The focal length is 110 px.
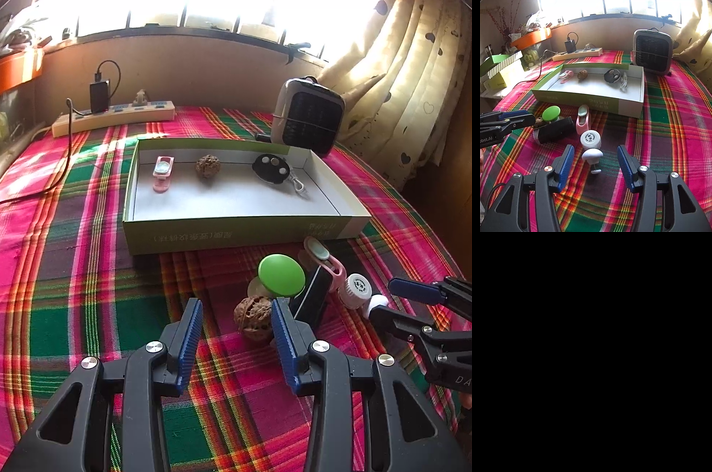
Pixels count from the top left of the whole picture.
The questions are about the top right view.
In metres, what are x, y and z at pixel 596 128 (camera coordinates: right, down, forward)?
(0.000, 0.020, 0.175)

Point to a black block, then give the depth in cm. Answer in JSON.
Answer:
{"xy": [555, 130], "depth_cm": 15.2}

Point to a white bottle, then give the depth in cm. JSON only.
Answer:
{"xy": [590, 138], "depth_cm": 14.2}

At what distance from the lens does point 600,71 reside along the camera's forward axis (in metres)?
0.293

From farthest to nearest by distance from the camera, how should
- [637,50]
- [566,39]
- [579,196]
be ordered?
[566,39]
[637,50]
[579,196]

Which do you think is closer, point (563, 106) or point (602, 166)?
point (602, 166)

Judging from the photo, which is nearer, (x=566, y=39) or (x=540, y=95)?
(x=540, y=95)

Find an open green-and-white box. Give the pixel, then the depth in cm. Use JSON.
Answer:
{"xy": [631, 107], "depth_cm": 16.5}

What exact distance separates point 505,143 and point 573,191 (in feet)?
0.602

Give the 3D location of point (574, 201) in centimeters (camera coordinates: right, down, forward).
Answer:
(-2.6, 10.3, 10.2)

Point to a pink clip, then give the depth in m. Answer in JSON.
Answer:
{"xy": [584, 119], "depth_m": 0.167}

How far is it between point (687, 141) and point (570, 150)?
0.180 metres

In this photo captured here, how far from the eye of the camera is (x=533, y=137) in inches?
6.97

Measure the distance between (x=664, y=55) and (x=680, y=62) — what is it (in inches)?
12.14

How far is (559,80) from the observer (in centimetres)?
30.7

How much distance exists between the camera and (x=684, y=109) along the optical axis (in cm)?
17.7

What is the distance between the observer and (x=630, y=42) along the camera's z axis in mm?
479

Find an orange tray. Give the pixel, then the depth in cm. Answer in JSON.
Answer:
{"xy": [531, 38], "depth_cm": 41.7}

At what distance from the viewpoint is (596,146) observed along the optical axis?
136 millimetres

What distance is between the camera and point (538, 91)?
8.60 inches

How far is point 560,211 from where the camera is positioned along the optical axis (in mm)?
92
